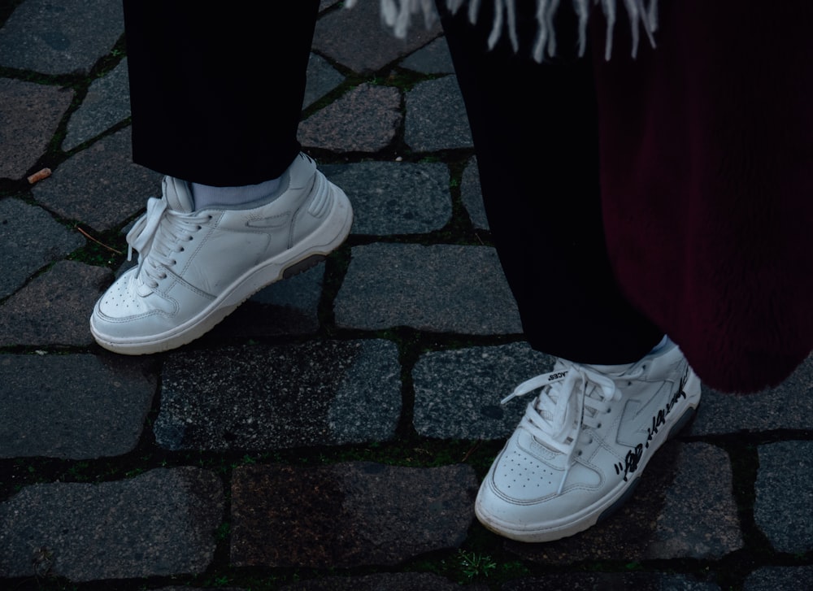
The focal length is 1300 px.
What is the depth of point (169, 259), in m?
1.246
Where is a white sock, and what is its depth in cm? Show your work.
Location: (231, 194)
Endpoints: (193, 198), (278, 188)
Size in the image = √((278 − 193)² + (198 − 188)²) = 86 px
Real size ≈ 8.1 cm
Distance from the camera = focal length × real size ÷ size in the image = 1300 × 8.1 ÷ 86 = 122.4 cm
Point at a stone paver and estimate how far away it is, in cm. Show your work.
Location: (279, 396)
Endpoints: (162, 406), (398, 386)
Size in the image = √((398 − 162)² + (406 − 386)²) = 237 px
Real size ≈ 22.4 cm
Distance from the camera = focal length × real size ÷ size in the image = 1300 × 22.4 ÷ 237 = 122.9 cm
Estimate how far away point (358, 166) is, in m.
1.448
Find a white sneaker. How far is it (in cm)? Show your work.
Location: (215, 258)
Endpoints: (90, 329), (341, 190)
Size in the image = √((341 − 90)² + (329 − 190)²) = 287 px
Real size ≈ 27.7 cm
Distance from the camera = focal length × real size ÷ size in the image = 1300 × 27.7 ÷ 287 = 125.5 cm
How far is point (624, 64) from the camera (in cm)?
85.6
